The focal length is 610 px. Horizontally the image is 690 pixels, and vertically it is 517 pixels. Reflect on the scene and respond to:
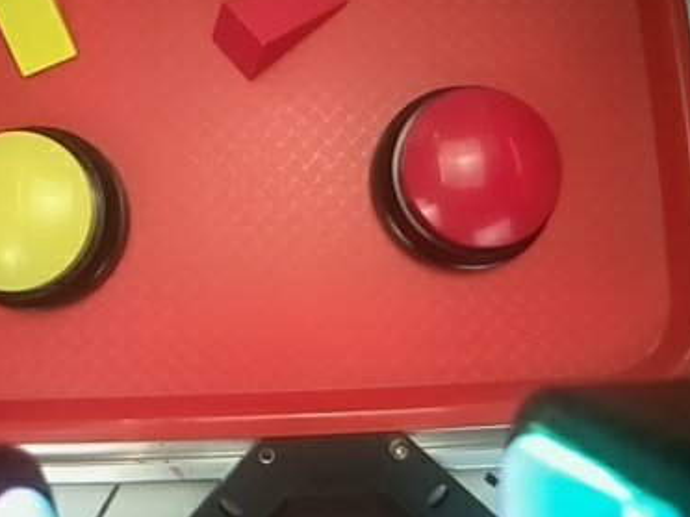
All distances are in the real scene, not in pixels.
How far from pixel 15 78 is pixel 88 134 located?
1.84 inches

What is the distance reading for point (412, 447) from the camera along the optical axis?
267mm

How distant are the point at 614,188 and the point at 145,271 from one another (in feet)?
0.77

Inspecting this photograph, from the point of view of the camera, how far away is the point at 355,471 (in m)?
0.26

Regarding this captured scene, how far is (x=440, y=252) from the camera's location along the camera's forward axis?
0.913 feet

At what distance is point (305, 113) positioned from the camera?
0.979 ft

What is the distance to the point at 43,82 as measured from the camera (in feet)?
0.93

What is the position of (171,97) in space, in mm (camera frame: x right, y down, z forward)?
(-84, -79, 291)

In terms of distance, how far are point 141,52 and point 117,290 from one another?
0.384 feet

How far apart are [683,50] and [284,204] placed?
0.22 meters

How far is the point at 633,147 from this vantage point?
319mm

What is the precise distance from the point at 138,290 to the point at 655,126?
27.2cm

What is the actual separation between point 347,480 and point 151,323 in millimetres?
114

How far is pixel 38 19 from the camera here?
27.9cm

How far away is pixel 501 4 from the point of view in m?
0.32

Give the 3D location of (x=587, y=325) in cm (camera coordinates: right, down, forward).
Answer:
(11.8, 3.3, 30.6)

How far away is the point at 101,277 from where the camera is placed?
273mm

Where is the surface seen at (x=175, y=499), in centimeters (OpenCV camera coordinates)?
(-7.8, 11.2, 27.6)
